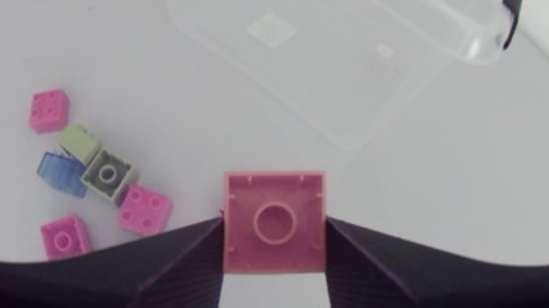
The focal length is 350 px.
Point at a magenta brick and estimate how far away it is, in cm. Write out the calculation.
Location: (274, 199)
Endpoints: (274, 173), (274, 273)
Span in the image = 273 - 173 = 100 px
Actual span ≈ 2.9 cm
Depth = focal length × actual span / span in the image = 350 × 2.9 / 100 = 10.2 cm
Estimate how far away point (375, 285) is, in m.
0.061
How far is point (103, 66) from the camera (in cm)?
30.4
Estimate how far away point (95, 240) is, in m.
0.229
